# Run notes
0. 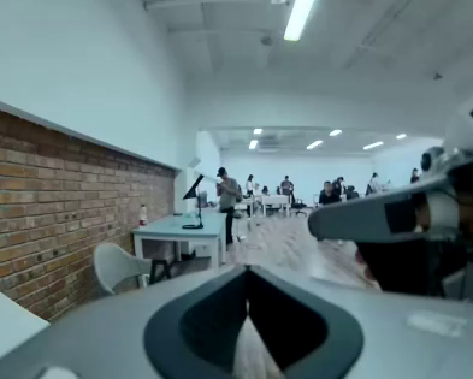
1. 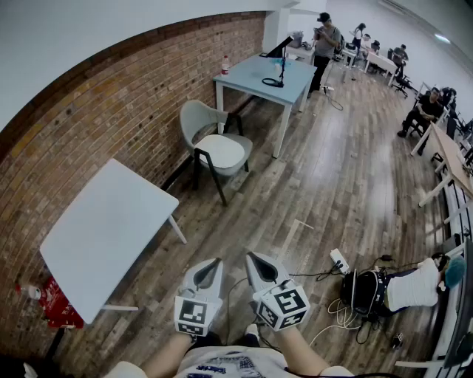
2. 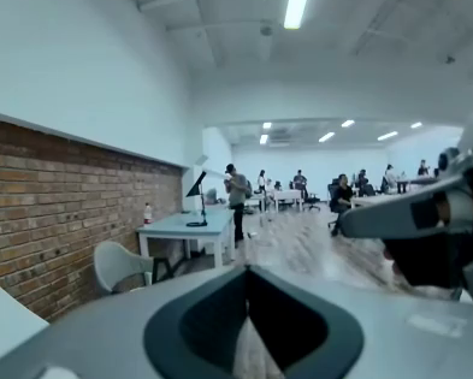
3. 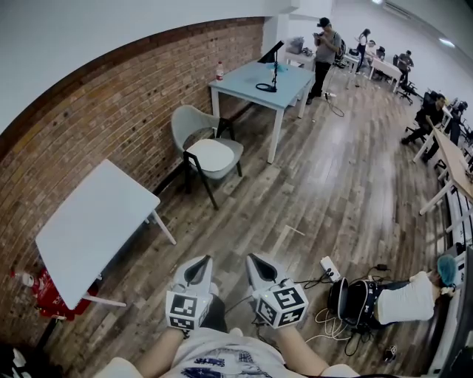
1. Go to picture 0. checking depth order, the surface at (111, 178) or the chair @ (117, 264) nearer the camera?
the chair @ (117, 264)
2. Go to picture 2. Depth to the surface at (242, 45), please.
235 cm
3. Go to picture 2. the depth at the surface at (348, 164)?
522 cm
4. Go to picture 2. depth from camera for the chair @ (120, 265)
106 cm
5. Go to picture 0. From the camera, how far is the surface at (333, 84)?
277 cm
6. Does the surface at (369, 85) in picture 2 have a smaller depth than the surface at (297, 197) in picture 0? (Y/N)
Y
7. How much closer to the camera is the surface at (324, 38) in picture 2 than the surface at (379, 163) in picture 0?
303 cm
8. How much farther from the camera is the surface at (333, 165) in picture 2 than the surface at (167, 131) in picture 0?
319 cm
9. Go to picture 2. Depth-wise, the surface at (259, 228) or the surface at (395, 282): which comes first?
the surface at (395, 282)
